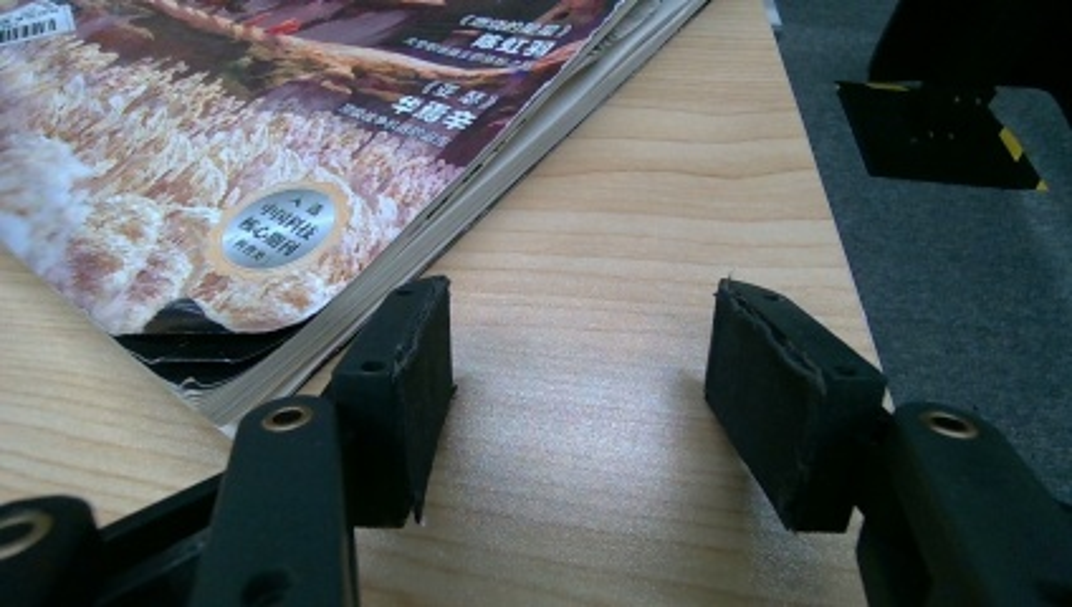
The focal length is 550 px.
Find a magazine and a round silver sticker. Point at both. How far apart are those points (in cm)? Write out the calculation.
Magazine: pixel (261, 147), depth ~ 13.8 cm
Round silver sticker: pixel (281, 226), depth ~ 12.0 cm
Difference across the image ~ 2.6 cm
Depth difference = 13.8 - 12.0 = 1.8 cm
Straight-line distance = sqrt(difference across the image**2 + depth difference**2) = sqrt(2.6**2 + 1.8**2) = 3.2 cm
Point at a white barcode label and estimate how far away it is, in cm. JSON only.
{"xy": [29, 26], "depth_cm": 17.6}
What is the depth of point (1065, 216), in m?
0.985
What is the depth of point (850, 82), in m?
1.222
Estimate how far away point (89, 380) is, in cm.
11.1
